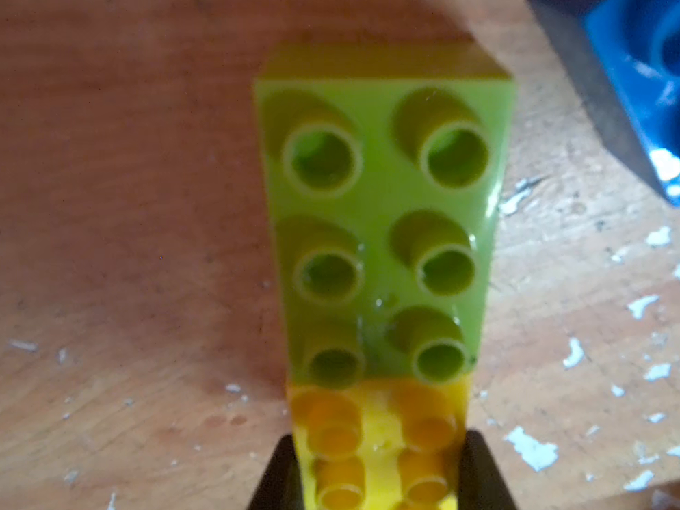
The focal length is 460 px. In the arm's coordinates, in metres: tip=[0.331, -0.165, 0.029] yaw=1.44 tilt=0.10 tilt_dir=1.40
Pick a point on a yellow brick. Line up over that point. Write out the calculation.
Yellow brick: pixel (380, 468)
Spot straight below the gripper: (385, 458)
Error right in the picture ≈ -0.002 m
Error up in the picture ≈ 0.004 m
Picture right, in the arm's axes = (cos(yaw), sin(yaw)) = (cos(1.44), sin(1.44)) = (0.130, 0.991)
Picture up, in the arm's axes = (-sin(yaw), cos(yaw)) = (-0.991, 0.130)
Move = error right × picture right + error up × picture up = -0.002 × (0.130, 0.991) + 0.004 × (-0.991, 0.130) = (-0.004, -0.001) m
Target = tip + move = (0.331, -0.165) + (-0.004, -0.001) = (0.327, -0.166) m
Distance to move = √((-0.004)² + (-0.001)²) = 0.004 m
Already lined up (within 0.02 m)? 0.004 < 0.02, so yes
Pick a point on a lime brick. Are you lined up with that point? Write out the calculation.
Lime brick: pixel (383, 211)
Spot straight below the gripper: (385, 458)
Error right in the picture ≈ -0.001 m
Error up in the picture ≈ 0.058 m
Picture right, in the arm's axes = (cos(yaw), sin(yaw)) = (cos(1.44), sin(1.44)) = (0.130, 0.991)
Picture up, in the arm's axes = (-sin(yaw), cos(yaw)) = (-0.991, 0.130)
Move = error right × picture right + error up × picture up = -0.001 × (0.130, 0.991) + 0.058 × (-0.991, 0.130) = (-0.058, 0.007) m
Target = tip + move = (0.331, -0.165) + (-0.058, 0.007) = (0.273, -0.158) m
Distance to move = √((-0.058)² + 0.007²) = 0.058 m
Lined up (within 0.02 m)? 0.058 ≥ 0.02, so no
